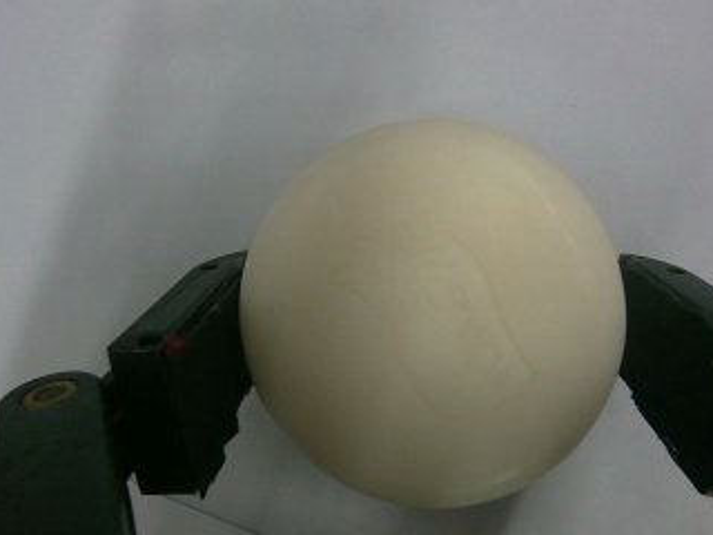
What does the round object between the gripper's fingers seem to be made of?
It seems to be made of a smooth, hard material such as plastic.

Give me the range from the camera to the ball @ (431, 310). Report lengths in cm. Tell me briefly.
Roughly 6.7 centimeters.

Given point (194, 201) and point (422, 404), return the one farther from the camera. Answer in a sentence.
My answer is point (194, 201).

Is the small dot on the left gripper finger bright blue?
No, the small dot on the left gripper finger is red.

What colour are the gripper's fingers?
The gripper's fingers are black or very dark.

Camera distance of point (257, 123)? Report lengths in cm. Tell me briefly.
About 11.6 centimeters.

